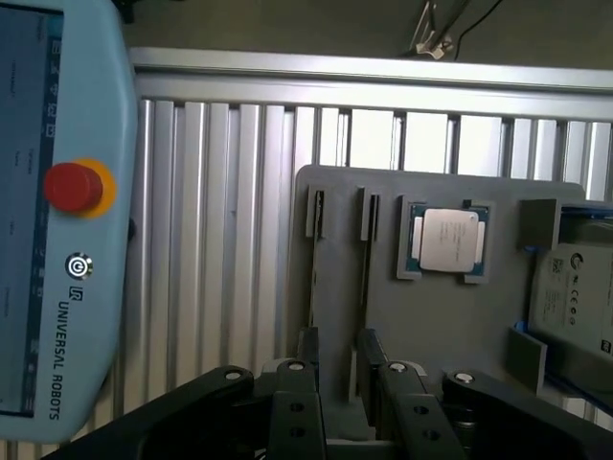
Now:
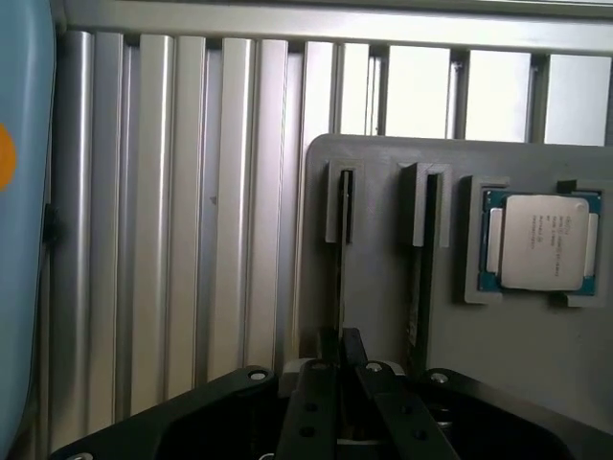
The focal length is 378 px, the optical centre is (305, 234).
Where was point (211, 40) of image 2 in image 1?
[232, 105]
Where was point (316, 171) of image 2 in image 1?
[301, 190]
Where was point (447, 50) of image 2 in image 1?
[391, 112]
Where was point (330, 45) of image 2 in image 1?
[313, 109]
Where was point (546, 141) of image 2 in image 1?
[457, 172]
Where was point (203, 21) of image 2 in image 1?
[227, 93]
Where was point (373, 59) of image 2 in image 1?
[342, 116]
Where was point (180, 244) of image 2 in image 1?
[211, 242]
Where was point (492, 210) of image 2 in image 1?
[416, 218]
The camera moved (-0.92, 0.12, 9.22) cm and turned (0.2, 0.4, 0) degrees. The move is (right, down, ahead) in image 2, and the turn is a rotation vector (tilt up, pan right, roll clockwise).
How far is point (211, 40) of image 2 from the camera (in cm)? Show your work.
Match in image 1: (232, 105)
Lens distortion: small
Without the rotation = (232, 105) rotated by (-0.2, -0.4, 0) degrees = (229, 106)
Disparity in y = 106 − 40 = 66 px
Pixels from centre = 106 − 234 = -128 px
Depth = (focal length × move down − pixels from centre × move ahead) ÷ disparity = (378 × 0.12 − (-128) × 9.22) ÷ 66 = (45.36 − (-1180.16)) ÷ 66 = 1225.52 ÷ 66 = 18.6 cm
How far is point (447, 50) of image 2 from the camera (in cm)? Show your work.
Match in image 1: (391, 112)
Lens distortion: small
Without the rotation = (391, 112) rotated by (-0.2, -0.4, 0) degrees = (388, 114)
Disparity in y = 114 − 50 = 64 px
Pixels from centre = 114 − 234 = -120 px
Depth = (focal length × move down − pixels from centre × move ahead) ÷ disparity = (378 × 0.12 − (-120) × 9.22) ÷ 64 = (45.36 − (-1106.4)) ÷ 64 = 1151.76 ÷ 64 = 18.0 cm
